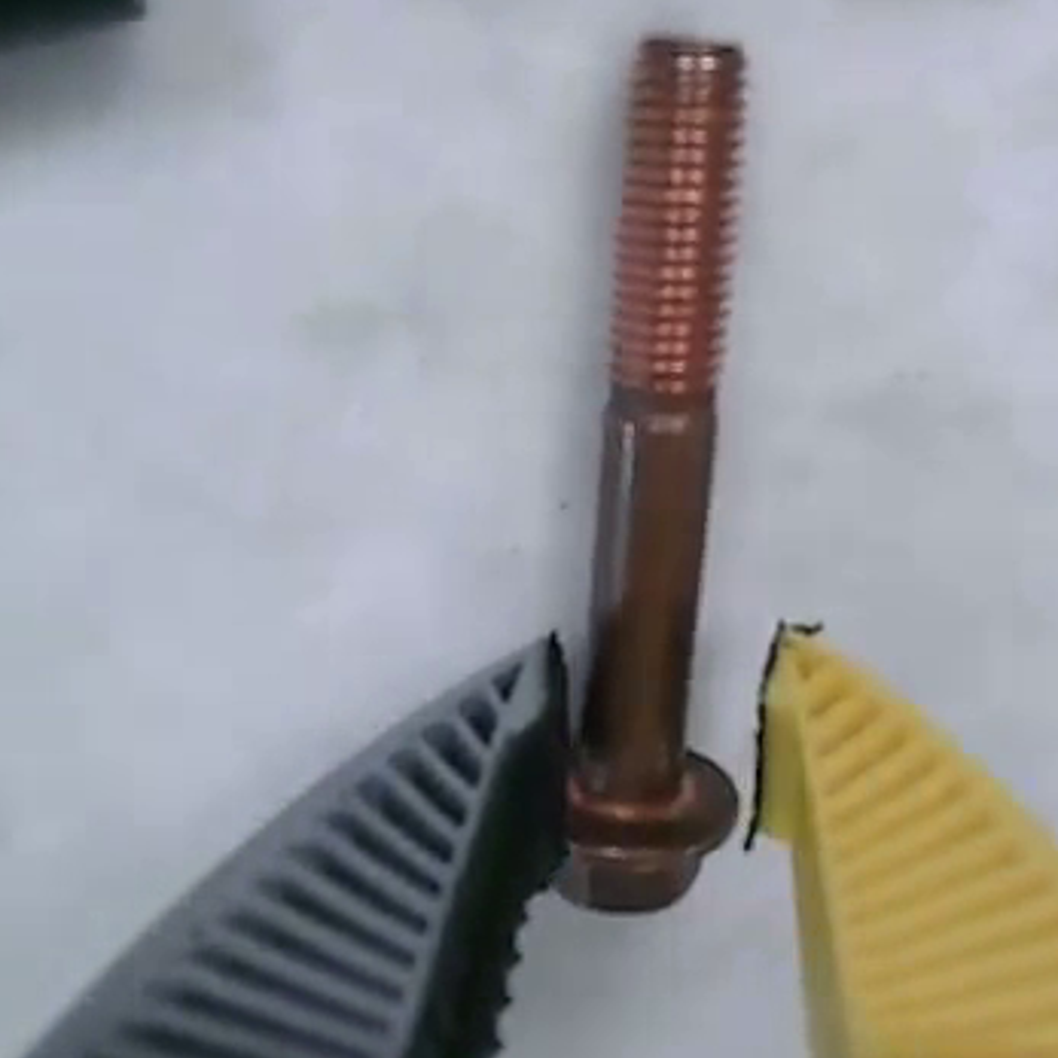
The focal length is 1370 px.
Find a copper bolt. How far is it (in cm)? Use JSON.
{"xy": [669, 397], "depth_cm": 12.4}
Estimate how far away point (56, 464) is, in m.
0.120
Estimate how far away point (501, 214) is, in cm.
12.2
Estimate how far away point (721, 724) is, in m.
0.149
